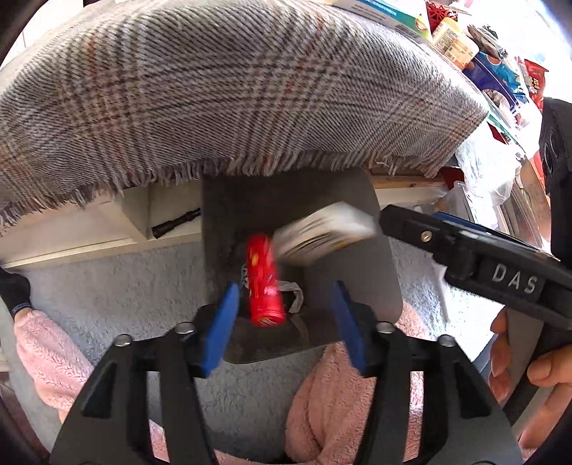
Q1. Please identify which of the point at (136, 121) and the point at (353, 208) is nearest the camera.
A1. The point at (136, 121)

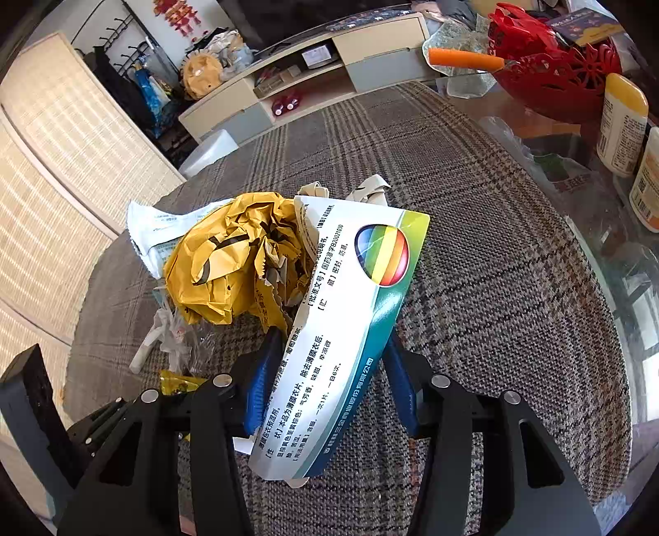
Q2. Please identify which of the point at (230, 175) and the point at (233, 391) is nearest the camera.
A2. The point at (233, 391)

